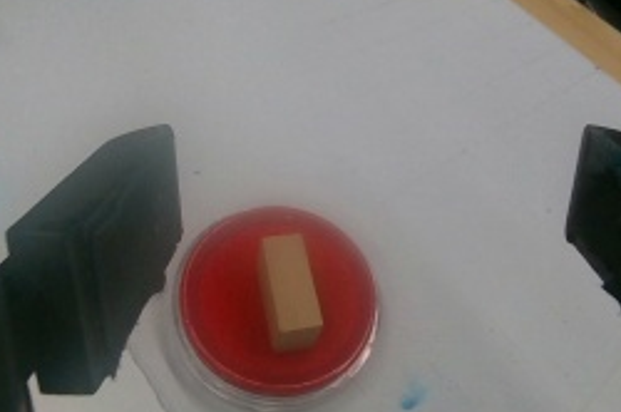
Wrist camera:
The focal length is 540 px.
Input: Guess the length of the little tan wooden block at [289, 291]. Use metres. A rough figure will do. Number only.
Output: 0.04
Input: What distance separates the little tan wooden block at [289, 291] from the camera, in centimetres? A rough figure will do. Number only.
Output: 18
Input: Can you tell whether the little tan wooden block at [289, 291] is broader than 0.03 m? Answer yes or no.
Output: no
